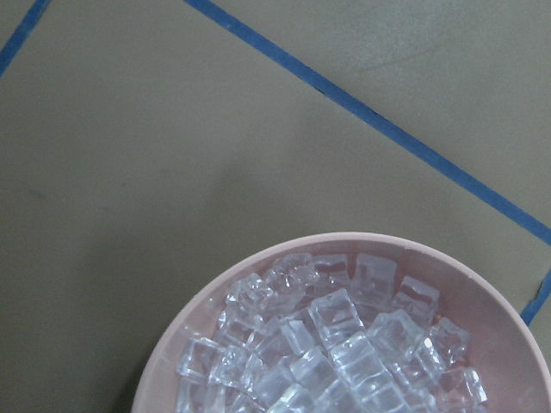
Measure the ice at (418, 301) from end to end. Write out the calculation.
True size ≈ 2.5 cm
Opposite edges: (398, 291), (436, 311)
Apparent size = √((436 − 398)² + (311 − 291)²) = 43 px
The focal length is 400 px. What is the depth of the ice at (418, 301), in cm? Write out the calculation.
Depth = focal length × true size / apparent size = 400 × 2.5 / 43 = 23.3 cm
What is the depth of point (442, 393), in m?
0.231
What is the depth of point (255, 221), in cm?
27.8
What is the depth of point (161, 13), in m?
0.275
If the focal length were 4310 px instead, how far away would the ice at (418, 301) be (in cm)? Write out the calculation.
Depth = focal length × true size / apparent size = 4310 × 2.5 / 43 = 250.6 cm
